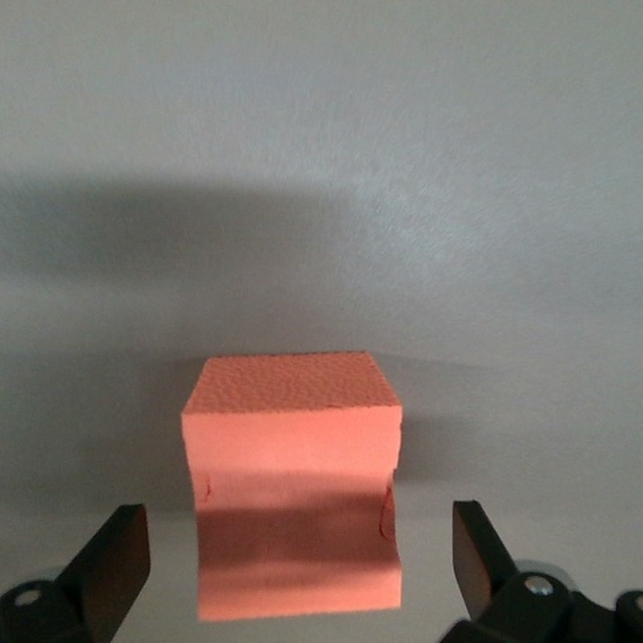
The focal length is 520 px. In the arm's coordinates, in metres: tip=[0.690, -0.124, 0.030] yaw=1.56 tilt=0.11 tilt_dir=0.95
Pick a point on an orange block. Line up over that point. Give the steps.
Orange block: pixel (292, 436)
Going straight down, the gripper lands at: (301, 512)
Gap right in the picture ≈ -0.002 m
Gap up in the picture ≈ 0.034 m
Picture right, in the arm's axes = (cos(yaw), sin(yaw)) = (cos(1.56), sin(1.56)) = (0.011, 1.000)
Picture up, in the arm's axes = (-sin(yaw), cos(yaw)) = (-1.000, 0.011)
Move = gap right · picture right + gap up · picture up = -0.002 · (0.011, 1.000) + 0.034 · (-1.000, 0.011) = (-0.034, -0.002) m
New position = tip + move = (0.690, -0.124) + (-0.034, -0.002) = (0.656, -0.126) m
Distance to move = √((-0.034)² + (-0.002)²) = 0.034 m
Lined up before moving (within 0.02 m)? 0.034 ≥ 0.02, so no
